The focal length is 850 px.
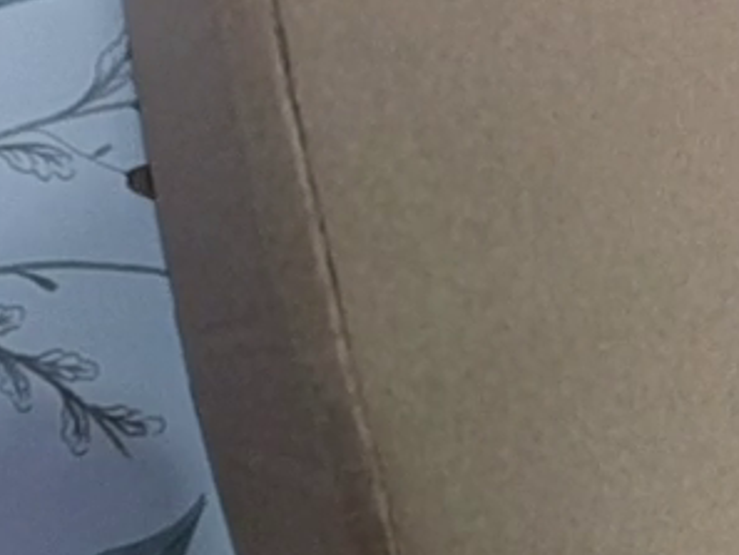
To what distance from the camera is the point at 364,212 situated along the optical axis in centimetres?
8.2

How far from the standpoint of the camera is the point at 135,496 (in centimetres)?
12.9

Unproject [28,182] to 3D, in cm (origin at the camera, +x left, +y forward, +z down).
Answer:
(5.5, 12.9, -1.5)

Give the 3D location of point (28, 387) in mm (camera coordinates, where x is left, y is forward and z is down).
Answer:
(54, 125, 17)

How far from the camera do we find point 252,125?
83mm

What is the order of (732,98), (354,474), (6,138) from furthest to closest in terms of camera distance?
(6,138) → (732,98) → (354,474)

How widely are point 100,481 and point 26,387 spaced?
19 mm

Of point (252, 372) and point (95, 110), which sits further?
point (95, 110)

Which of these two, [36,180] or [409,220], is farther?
[36,180]

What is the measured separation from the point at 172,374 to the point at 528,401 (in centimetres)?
6.8

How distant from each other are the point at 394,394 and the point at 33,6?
97 millimetres

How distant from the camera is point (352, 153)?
0.270 feet

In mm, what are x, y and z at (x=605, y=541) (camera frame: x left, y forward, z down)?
(-26, 88, 29)

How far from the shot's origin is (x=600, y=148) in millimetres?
94

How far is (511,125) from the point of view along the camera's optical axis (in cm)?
9.0

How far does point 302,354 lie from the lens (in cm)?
8.2

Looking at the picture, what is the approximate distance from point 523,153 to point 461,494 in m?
0.037

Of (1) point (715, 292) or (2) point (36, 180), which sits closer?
(1) point (715, 292)

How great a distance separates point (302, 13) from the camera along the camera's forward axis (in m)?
0.082

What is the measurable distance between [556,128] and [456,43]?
0.015 m

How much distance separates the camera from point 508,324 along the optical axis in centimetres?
8.7

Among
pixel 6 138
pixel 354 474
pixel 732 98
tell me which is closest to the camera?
pixel 354 474
